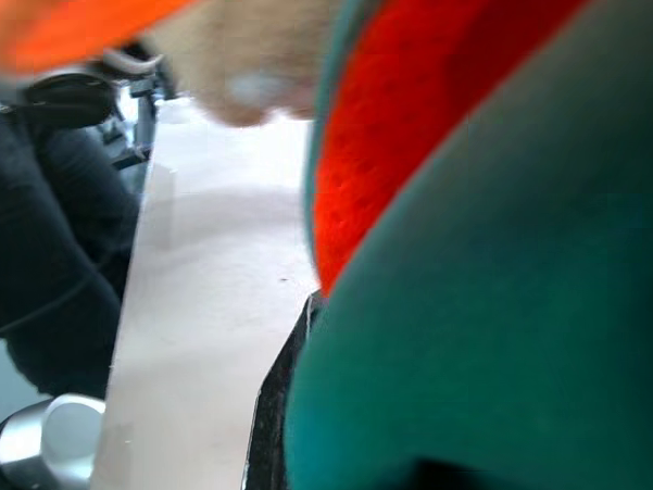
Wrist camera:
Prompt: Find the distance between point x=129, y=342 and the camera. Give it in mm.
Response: Its depth is about 312 mm.

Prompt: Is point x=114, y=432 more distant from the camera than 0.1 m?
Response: Yep.

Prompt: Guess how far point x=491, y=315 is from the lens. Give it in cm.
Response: Looks like 6.1 cm.

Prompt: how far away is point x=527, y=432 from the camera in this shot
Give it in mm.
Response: The depth is 61 mm.

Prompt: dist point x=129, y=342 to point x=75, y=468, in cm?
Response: roughly 14.2 cm

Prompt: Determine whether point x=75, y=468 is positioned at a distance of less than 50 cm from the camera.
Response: Yep.

